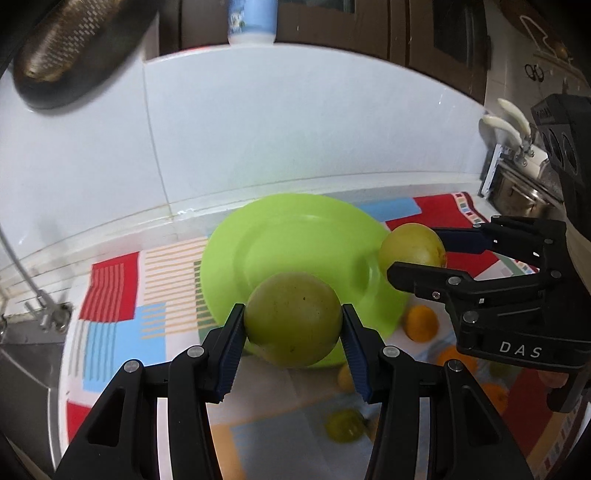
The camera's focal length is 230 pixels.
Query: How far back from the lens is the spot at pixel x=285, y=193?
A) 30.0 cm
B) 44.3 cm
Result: A
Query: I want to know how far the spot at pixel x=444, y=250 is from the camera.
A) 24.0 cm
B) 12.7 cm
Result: B
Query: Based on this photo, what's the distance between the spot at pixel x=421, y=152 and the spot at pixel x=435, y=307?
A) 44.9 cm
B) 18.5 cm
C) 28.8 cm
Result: C
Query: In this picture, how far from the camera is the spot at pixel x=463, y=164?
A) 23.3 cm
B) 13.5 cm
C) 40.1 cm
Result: C
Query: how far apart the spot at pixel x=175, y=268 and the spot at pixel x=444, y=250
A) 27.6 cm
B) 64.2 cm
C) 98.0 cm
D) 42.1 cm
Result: A
